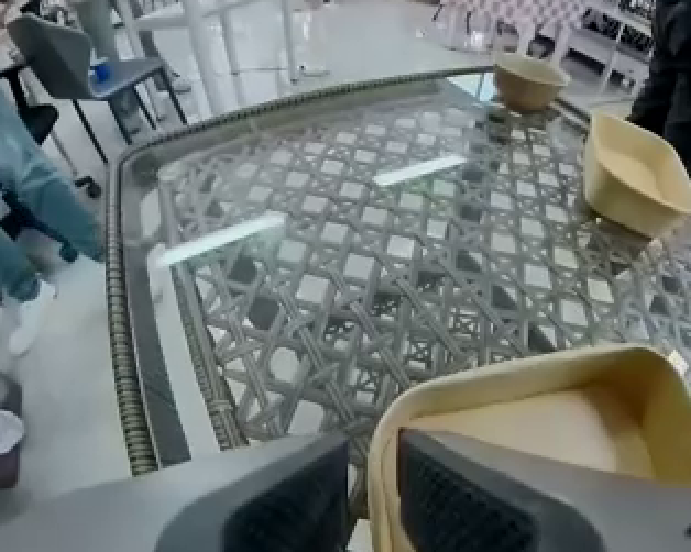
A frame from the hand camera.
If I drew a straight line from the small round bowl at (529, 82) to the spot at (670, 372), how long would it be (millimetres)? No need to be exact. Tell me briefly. They're about 394 millimeters apart.
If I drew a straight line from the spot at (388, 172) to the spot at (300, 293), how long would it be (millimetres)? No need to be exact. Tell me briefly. They're about 163 millimeters apart.
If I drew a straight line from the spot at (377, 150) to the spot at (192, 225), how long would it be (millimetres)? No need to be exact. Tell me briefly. They're about 204 millimeters apart.
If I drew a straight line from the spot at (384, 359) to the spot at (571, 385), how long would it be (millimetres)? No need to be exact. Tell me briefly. They're about 112 millimeters apart.
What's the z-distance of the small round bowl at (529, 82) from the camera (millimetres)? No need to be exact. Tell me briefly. Somewhere near 359 millimeters.
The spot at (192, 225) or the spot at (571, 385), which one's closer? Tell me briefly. The spot at (571, 385) is nearer the lens.
